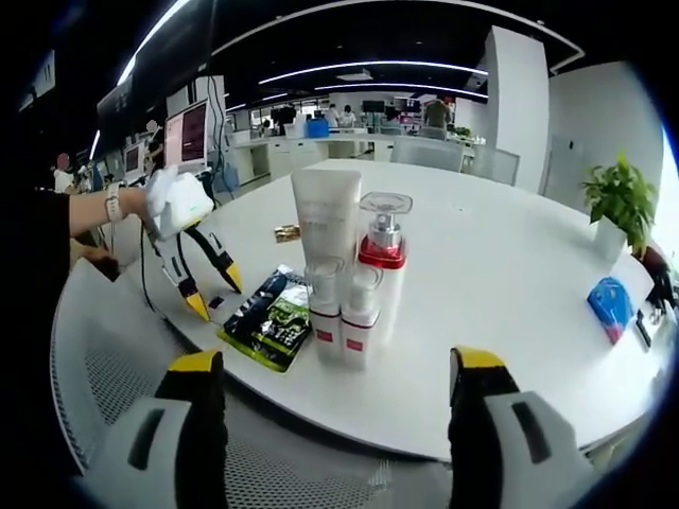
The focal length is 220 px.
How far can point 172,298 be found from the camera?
0.30 meters

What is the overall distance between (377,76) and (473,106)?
2.44 metres

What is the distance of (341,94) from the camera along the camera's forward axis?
15.404 ft

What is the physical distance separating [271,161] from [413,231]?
3025mm

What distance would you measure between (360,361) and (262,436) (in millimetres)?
131

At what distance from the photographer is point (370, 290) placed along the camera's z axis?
154 mm

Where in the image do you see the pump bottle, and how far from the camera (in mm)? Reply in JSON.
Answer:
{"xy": [382, 249], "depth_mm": 167}

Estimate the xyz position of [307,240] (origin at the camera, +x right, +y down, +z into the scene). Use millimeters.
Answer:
(-25, -11, 187)

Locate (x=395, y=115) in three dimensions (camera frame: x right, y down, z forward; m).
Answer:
(1.255, -3.010, 4.060)

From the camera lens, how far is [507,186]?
81.9 cm

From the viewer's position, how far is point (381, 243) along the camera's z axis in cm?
16.6

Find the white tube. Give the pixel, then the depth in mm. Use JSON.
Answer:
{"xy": [325, 217], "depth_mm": 170}

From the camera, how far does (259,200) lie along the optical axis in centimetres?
66.2

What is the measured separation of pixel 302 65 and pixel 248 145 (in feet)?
8.86

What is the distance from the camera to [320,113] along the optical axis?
15.971 feet

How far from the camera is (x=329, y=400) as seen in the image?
0.600 ft

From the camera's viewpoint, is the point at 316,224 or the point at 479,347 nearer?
the point at 316,224

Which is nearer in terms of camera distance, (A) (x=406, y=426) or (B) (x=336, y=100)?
(A) (x=406, y=426)

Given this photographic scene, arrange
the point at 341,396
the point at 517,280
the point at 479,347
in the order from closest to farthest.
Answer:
1. the point at 341,396
2. the point at 479,347
3. the point at 517,280
